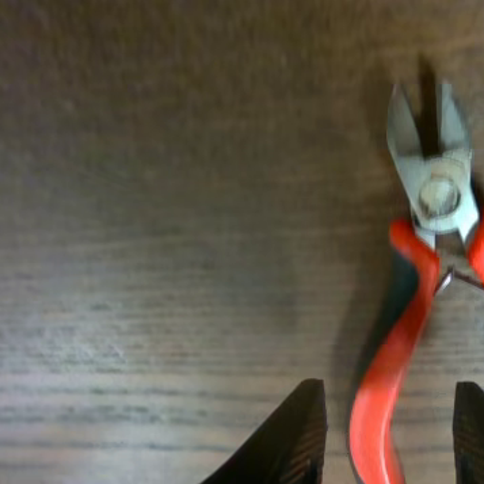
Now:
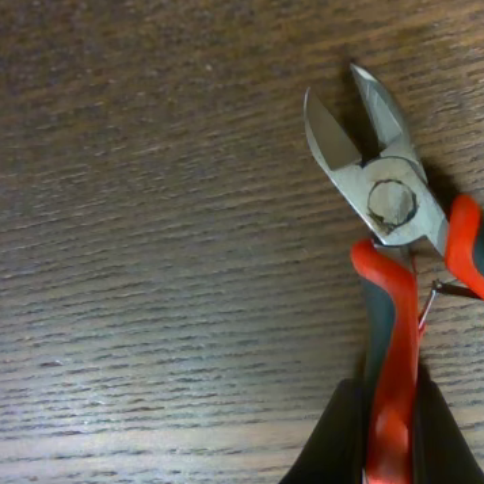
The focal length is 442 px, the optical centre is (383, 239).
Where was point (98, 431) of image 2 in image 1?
[134, 371]
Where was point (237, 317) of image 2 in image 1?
[279, 280]
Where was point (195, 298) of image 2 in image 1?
[243, 260]
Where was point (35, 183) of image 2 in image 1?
[113, 146]
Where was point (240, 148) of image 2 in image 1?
[302, 133]
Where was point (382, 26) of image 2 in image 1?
[438, 43]
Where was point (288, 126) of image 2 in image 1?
[346, 119]
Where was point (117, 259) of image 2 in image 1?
[177, 219]
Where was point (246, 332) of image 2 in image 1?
[284, 294]
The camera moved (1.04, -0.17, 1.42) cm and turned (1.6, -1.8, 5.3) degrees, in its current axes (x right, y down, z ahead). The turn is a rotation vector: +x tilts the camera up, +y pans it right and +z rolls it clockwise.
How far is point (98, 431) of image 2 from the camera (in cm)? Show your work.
Match in image 1: (134, 371)
Lens distortion: small
With the camera's turn undone = (134, 371) rotated by (-1.6, 1.8, -5.3) degrees = (163, 404)
Parallax in x = 163 − 98 = 65 px
Pixels from centre = 163 − 383 = -220 px
Depth = (focal length × move right − pixels from centre × move ahead) / parallax = (442 × 1.04 − (-220) × 1.42) / 65 = (459.68 − (-312.4)) / 65 = 772.08 / 65 = 11.9 cm
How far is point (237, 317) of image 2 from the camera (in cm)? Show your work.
Match in image 1: (279, 280)
Lens distortion: small
With the camera's turn undone = (279, 280) rotated by (-1.6, 1.8, -5.3) degrees = (298, 301)
Parallax in x = 298 − 237 = 61 px
Pixels from centre = 298 − 383 = -85 px
Depth = (focal length × move right − pixels from centre × move ahead) / parallax = (442 × 1.04 − (-85) × 1.42) / 61 = (459.68 − (-120.7)) / 61 = 580.38 / 61 = 9.5 cm
